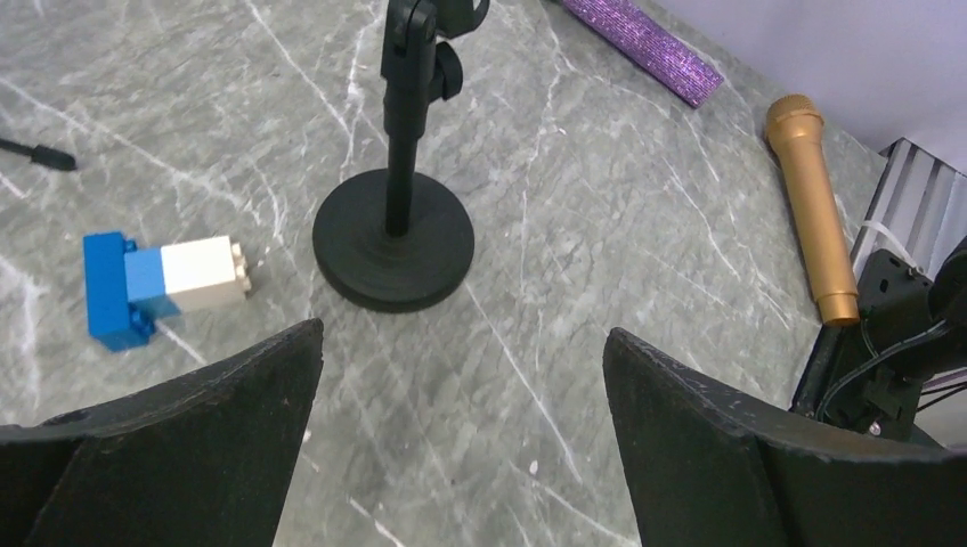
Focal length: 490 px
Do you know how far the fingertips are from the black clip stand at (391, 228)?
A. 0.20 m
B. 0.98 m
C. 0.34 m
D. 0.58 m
A.
